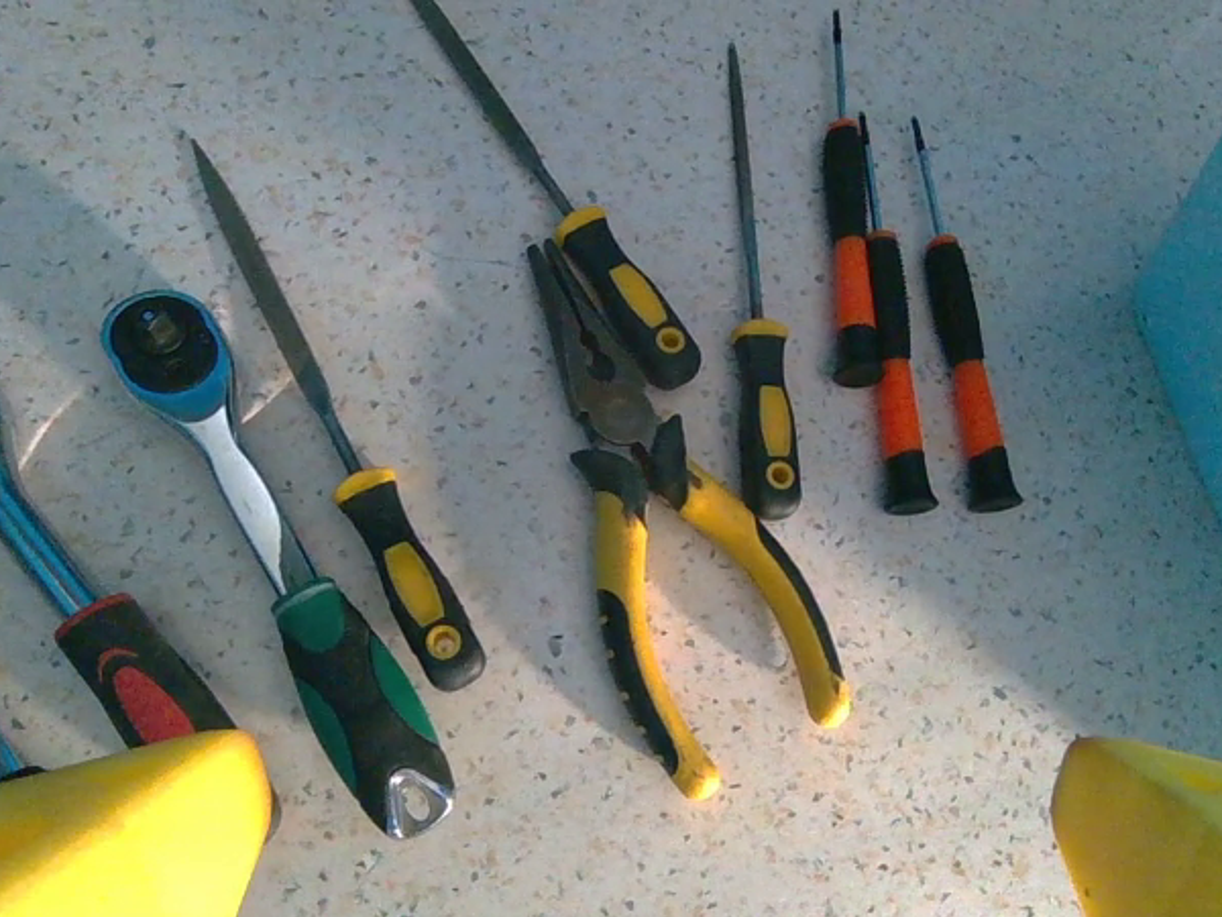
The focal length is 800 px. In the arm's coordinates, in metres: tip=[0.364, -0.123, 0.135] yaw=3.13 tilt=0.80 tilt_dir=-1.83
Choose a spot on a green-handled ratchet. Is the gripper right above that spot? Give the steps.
Green-handled ratchet: pixel (300, 612)
Spot straight below the gripper: (545, 750)
Error right in the picture ≈ -0.062 m
Error up in the picture ≈ 0.032 m
Picture right, in the arm's axes = (cos(yaw), sin(yaw)) = (cos(3.13), sin(3.13)) = (-1.000, 0.012)
Picture up, in the arm's axes = (-sin(yaw), cos(yaw)) = (-0.012, -1.000)
Move = error right · picture right + error up · picture up = -0.062 · (-1.000, 0.012) + 0.032 · (-0.012, -1.000) = (0.062, -0.033) m
Target = tip + move = (0.364, -0.123) + (0.062, -0.033) = (0.426, -0.156) m
Length of the move = √(0.062² + (-0.033)²) = 0.070 m
Lined up (within 0.02 m)? 0.070 ≥ 0.02, so no
